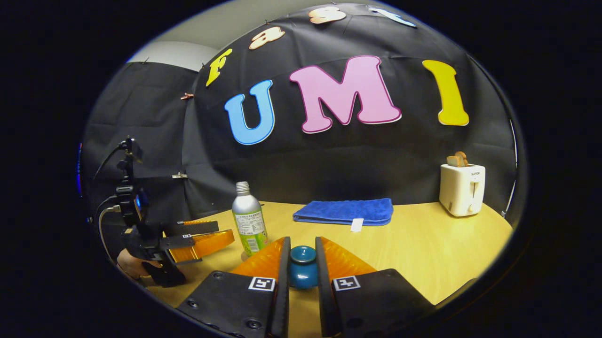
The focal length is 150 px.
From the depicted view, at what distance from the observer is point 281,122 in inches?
25.42

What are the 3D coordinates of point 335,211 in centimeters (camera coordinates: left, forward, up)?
(-12.5, 55.0, -16.7)

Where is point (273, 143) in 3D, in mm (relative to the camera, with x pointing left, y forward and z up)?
(135, 699, 157)

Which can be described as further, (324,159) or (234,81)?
(234,81)

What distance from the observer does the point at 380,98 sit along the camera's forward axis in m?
0.41

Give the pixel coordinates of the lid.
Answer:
(302, 268)

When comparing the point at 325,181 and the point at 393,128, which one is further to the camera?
the point at 325,181

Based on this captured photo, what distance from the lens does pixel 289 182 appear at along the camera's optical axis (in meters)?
0.74

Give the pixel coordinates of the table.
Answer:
(423,253)

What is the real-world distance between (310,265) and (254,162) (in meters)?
0.76

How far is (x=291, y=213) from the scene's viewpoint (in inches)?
25.43

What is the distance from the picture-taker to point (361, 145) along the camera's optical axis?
20.59 inches

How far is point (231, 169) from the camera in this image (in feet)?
2.93

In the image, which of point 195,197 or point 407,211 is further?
point 195,197

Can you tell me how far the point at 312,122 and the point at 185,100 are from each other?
4.067 feet

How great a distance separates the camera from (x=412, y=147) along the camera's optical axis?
1.399 ft

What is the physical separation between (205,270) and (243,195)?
0.794ft

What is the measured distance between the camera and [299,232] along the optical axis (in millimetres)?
453

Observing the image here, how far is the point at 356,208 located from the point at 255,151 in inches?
22.71
